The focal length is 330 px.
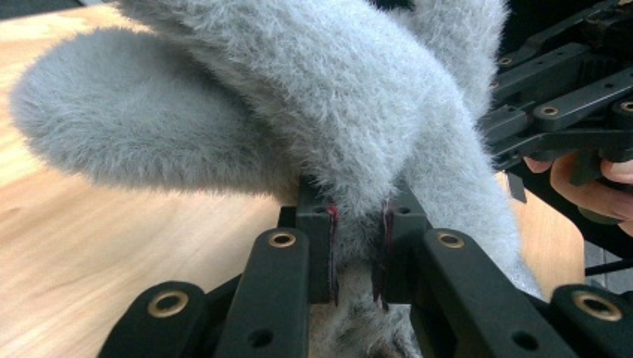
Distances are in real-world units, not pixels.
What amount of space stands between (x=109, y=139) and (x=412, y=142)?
0.084 metres

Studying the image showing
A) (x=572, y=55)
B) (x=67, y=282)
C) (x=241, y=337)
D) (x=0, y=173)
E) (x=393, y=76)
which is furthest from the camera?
(x=0, y=173)

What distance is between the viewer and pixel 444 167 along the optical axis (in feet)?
0.323

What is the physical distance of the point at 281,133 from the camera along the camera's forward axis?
0.090 m

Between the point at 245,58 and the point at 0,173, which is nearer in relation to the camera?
the point at 245,58

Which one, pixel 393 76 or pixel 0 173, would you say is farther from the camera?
pixel 0 173

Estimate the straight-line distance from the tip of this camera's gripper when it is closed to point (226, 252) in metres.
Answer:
0.151

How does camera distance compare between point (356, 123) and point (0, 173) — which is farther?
point (0, 173)

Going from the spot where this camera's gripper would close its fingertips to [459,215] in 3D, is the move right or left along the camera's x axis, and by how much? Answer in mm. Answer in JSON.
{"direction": "right", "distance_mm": 34}

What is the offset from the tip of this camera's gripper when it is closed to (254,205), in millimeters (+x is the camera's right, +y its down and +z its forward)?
(-61, 14, 155)

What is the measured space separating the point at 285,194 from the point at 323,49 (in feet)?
0.146

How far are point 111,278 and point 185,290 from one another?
180 mm

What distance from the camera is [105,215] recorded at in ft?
0.732

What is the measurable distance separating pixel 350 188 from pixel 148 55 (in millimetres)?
70

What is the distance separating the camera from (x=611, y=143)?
0.109m

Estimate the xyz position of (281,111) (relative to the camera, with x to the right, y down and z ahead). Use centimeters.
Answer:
(-0.9, -1.8, 8.5)

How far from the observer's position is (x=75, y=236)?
0.209 metres

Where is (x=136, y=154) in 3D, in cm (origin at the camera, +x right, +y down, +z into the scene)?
(-4.9, -0.7, 8.8)

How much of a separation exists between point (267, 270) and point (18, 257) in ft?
0.704

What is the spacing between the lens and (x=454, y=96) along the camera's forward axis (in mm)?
97

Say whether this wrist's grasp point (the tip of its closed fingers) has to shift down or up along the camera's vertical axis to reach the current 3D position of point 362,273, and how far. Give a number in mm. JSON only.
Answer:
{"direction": "down", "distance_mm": 19}

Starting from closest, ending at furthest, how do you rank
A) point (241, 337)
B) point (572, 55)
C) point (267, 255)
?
point (241, 337) < point (267, 255) < point (572, 55)

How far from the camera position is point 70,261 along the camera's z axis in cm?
19.9

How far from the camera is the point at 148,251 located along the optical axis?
219 mm

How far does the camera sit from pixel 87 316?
185mm

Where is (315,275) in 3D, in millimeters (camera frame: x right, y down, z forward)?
(0, 24, 82)

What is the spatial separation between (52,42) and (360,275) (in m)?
0.372
